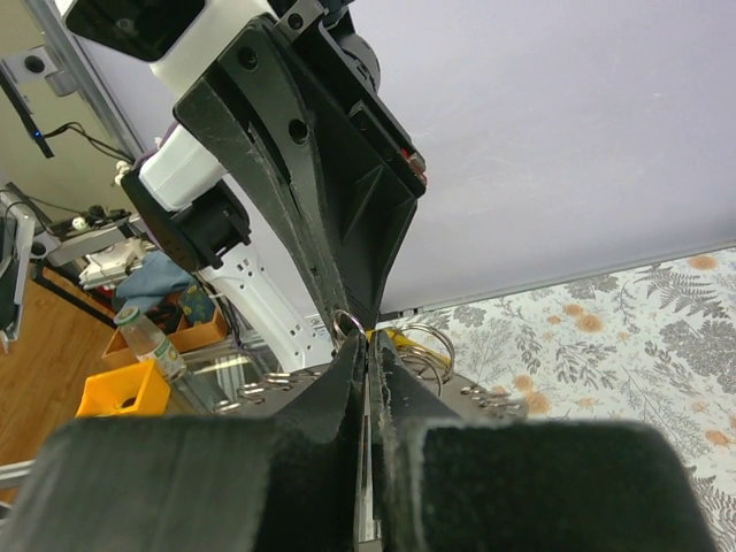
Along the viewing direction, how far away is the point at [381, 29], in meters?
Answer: Around 0.646 m
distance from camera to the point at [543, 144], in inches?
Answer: Around 29.1 in
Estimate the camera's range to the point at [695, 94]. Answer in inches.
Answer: Around 27.2 in
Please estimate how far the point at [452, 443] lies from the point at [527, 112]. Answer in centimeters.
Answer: Around 77.2 cm
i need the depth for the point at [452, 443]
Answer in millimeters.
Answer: Around 33 mm
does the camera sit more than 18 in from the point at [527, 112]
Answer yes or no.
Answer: Yes
